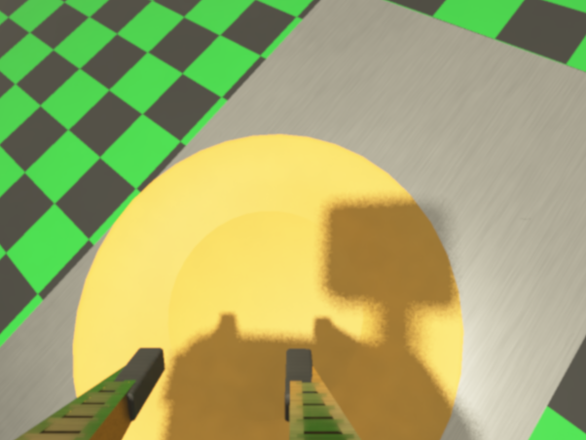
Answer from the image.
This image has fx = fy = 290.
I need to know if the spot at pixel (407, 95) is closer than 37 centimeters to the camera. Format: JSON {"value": true}
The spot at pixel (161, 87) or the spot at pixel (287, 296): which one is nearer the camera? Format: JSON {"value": "spot at pixel (287, 296)"}
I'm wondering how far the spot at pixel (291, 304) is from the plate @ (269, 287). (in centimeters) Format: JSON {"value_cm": 1.7}
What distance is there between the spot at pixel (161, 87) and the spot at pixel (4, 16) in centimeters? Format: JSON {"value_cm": 25.3}
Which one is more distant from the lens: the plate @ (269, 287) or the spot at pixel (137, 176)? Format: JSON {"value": "spot at pixel (137, 176)"}
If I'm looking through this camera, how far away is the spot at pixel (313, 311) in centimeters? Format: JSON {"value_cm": 17.1}
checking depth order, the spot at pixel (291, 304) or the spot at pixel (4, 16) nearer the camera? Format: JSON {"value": "spot at pixel (291, 304)"}
